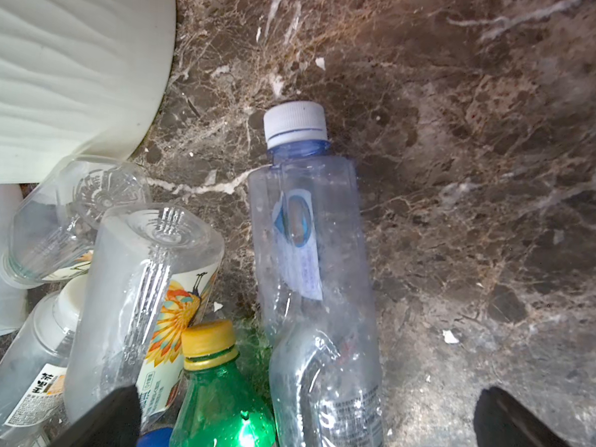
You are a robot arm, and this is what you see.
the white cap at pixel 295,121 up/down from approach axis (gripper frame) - Up: 5.1 centimetres.
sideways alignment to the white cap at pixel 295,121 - Left: 0.6 centimetres.
